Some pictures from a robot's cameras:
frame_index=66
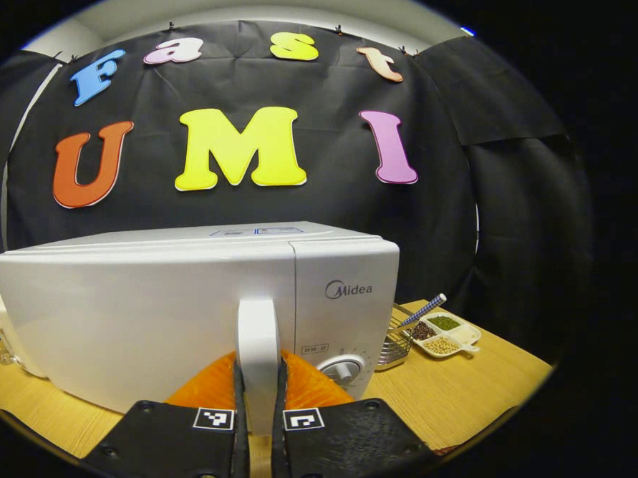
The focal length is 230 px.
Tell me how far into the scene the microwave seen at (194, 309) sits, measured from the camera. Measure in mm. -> 105
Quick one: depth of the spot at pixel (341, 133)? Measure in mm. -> 621
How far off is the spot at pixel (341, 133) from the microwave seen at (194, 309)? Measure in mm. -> 669
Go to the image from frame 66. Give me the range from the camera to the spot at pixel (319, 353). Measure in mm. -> 130
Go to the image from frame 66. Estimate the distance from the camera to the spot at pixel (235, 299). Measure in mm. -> 111
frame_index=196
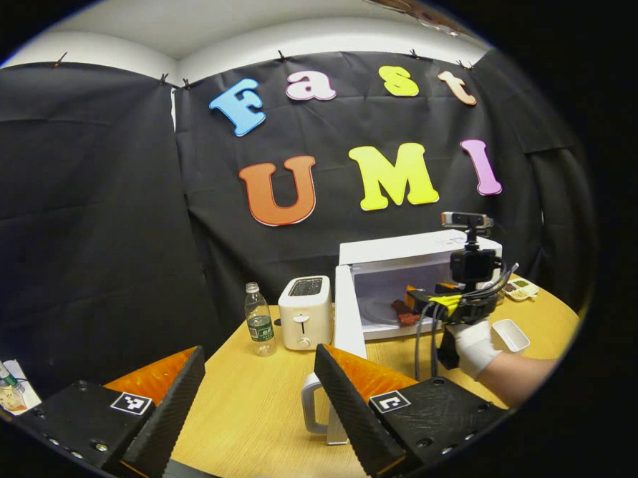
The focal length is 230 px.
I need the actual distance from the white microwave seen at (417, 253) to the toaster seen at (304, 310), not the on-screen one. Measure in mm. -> 280
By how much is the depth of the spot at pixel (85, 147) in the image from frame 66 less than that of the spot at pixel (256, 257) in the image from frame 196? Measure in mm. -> 518
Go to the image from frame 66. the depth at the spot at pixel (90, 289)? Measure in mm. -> 83
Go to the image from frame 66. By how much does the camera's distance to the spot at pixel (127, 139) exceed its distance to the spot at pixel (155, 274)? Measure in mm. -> 307
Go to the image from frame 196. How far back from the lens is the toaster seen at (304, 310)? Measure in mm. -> 482
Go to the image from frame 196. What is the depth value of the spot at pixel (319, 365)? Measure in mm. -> 131
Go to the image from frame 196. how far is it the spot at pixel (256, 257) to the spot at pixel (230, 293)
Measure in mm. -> 215
